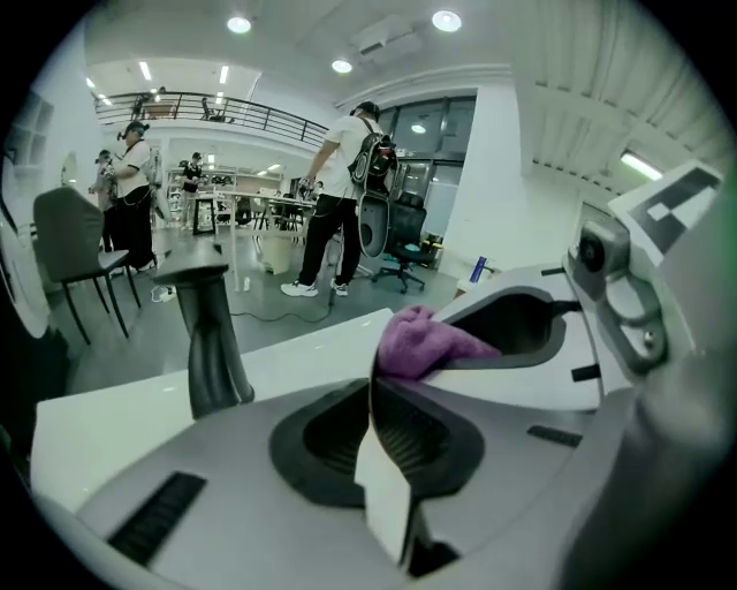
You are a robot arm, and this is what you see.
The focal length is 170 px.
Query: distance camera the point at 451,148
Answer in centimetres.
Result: Approximately 290.5 cm.
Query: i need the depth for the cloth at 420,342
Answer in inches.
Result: Approximately 3.6 in.
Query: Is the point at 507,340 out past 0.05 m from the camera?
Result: Yep.
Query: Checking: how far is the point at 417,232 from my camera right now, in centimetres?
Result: Approximately 198.5 cm.
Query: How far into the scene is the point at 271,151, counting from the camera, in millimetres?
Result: Approximately 3399 mm.
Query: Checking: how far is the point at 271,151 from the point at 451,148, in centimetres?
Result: Approximately 440.0 cm.
